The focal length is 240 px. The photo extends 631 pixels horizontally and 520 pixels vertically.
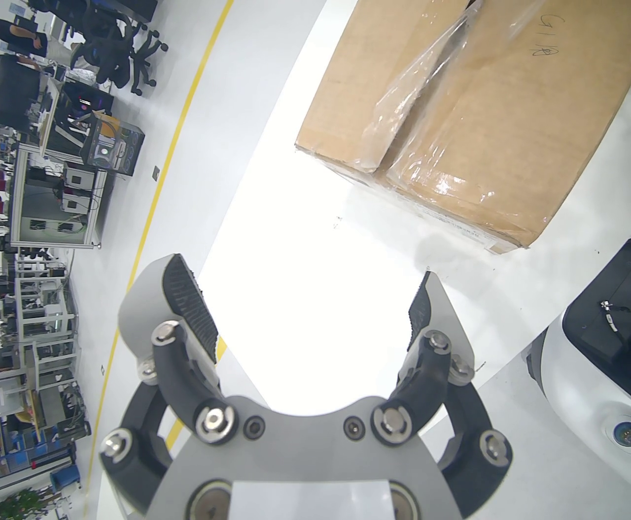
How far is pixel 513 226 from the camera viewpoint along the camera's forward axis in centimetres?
16.2

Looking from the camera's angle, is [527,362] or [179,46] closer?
[527,362]

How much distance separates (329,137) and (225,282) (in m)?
0.461

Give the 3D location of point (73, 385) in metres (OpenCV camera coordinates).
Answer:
(-4.140, 2.187, 3.834)

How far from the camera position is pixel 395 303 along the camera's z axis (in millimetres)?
367

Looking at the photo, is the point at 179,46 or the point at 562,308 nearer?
the point at 562,308

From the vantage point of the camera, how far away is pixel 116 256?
8.726ft

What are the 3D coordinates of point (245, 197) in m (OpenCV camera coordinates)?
(-0.146, -0.154, 0.555)

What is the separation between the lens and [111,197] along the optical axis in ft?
9.150

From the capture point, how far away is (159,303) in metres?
0.088

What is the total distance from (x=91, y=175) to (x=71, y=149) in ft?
1.244

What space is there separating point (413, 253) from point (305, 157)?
274 mm

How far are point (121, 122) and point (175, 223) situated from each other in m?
1.310

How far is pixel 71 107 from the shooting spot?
7.260 feet

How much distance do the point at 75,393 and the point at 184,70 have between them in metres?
5.257

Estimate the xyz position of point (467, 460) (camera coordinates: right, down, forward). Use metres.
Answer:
(0.045, 0.055, 0.061)

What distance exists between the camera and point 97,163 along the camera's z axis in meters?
2.181

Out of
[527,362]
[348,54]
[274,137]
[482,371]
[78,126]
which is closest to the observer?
[348,54]

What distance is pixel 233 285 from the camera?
57.8 cm

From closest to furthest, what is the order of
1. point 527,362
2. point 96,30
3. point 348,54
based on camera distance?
point 348,54, point 527,362, point 96,30

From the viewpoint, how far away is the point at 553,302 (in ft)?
0.856

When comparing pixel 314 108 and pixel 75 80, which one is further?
pixel 75 80

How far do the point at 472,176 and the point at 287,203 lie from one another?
1.177ft
